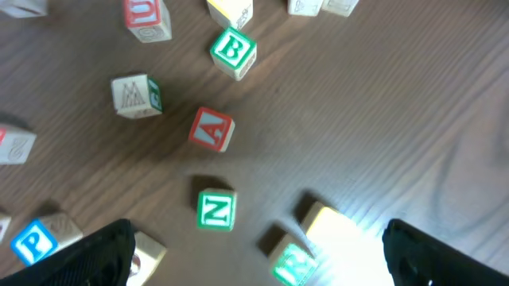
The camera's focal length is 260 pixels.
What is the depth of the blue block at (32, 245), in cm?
20.0
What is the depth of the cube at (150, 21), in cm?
22.5
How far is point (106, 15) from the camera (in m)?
0.254
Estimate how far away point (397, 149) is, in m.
0.246
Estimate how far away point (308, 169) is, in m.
0.244
